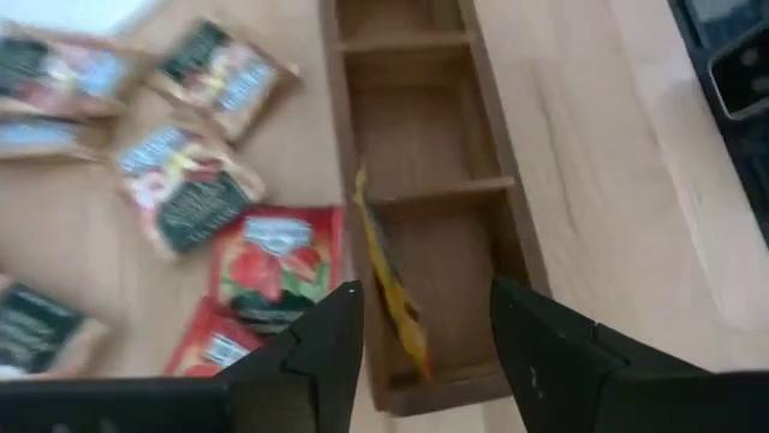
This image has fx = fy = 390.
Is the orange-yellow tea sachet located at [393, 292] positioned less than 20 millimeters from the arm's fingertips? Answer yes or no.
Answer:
No
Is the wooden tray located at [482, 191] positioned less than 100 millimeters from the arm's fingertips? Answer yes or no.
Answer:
Yes
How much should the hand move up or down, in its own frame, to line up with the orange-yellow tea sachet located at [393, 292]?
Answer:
Down by 22 millimeters
